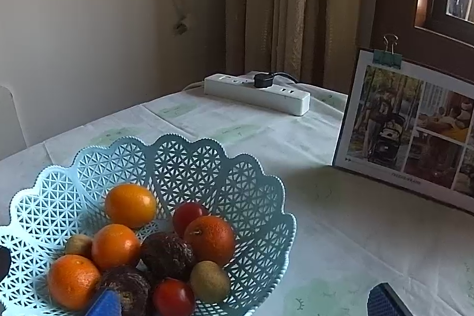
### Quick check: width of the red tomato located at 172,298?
The red tomato located at 172,298: about 28 mm.

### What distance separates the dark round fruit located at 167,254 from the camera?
Around 193 mm.

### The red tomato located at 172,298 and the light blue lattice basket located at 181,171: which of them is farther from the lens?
My answer is the light blue lattice basket.

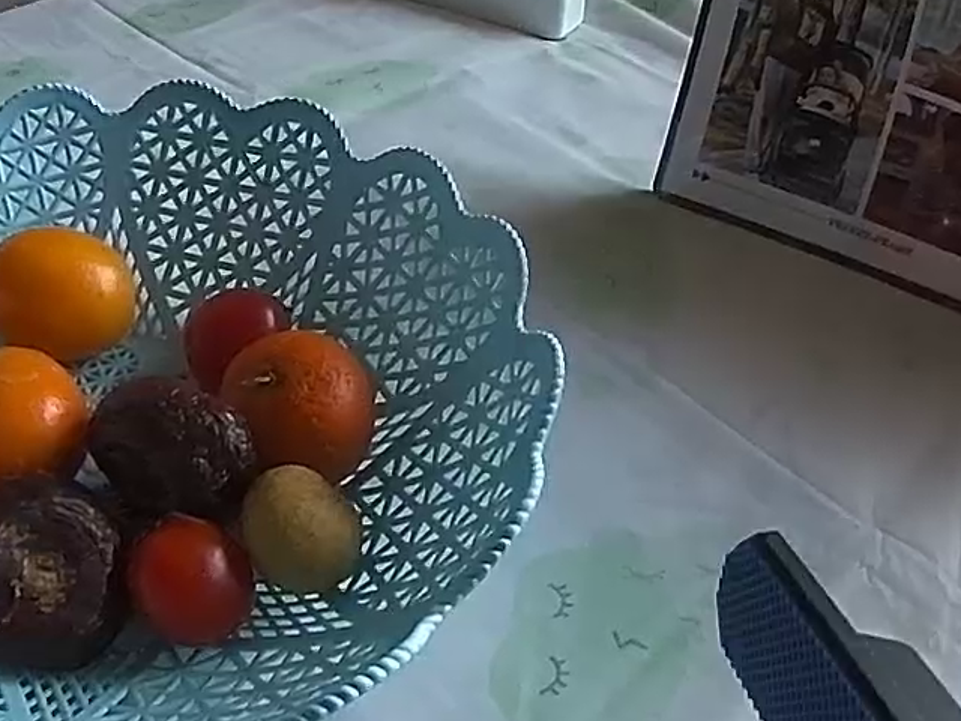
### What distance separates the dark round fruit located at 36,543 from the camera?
Around 180 mm.

